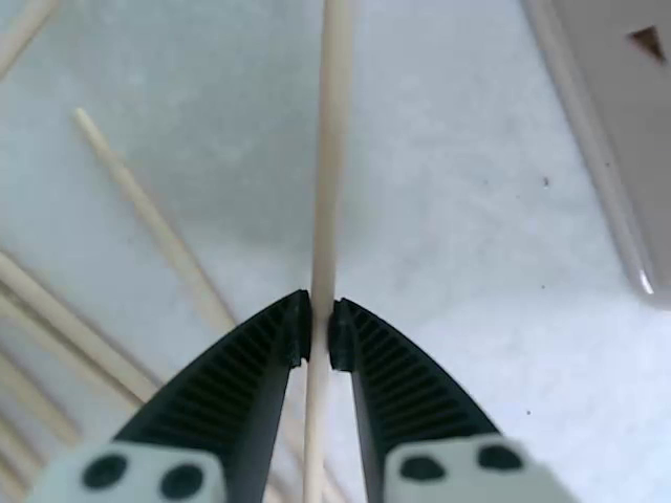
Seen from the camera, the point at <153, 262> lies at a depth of 14 centimetres.
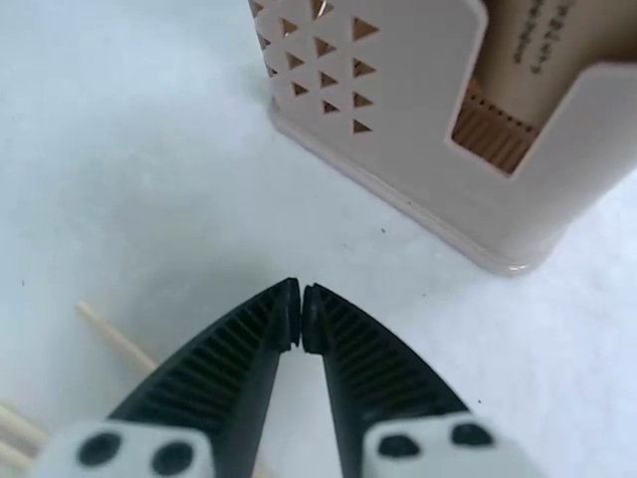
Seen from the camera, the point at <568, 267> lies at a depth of 18 centimetres.
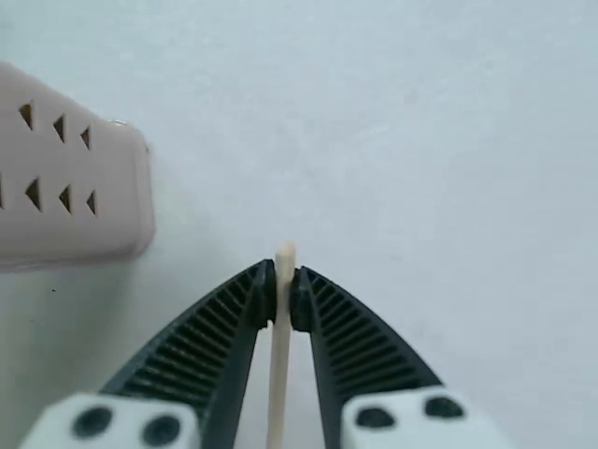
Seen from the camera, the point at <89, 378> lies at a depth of 22 centimetres.
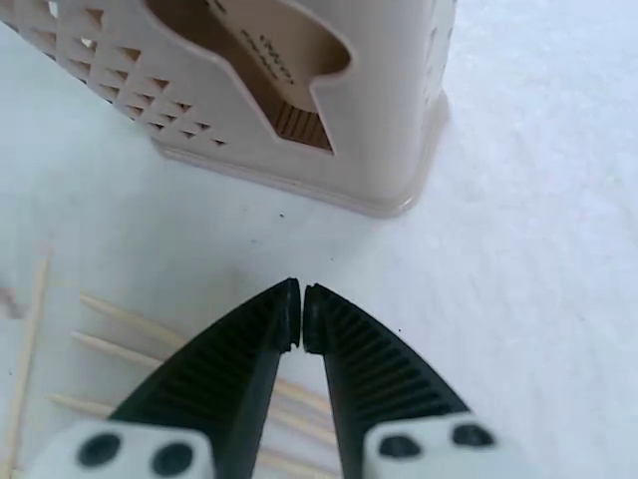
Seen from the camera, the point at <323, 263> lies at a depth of 21 centimetres.
